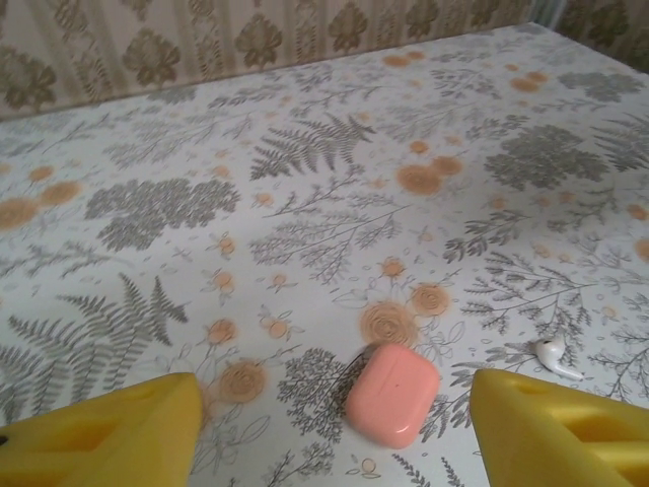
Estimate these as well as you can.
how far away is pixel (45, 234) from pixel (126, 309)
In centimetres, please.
11.1 cm
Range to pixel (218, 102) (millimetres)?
468 mm
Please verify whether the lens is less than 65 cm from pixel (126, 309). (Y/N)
Y
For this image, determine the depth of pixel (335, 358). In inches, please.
10.4 in
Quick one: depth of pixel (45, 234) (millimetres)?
319 mm
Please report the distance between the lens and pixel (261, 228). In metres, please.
0.337 m
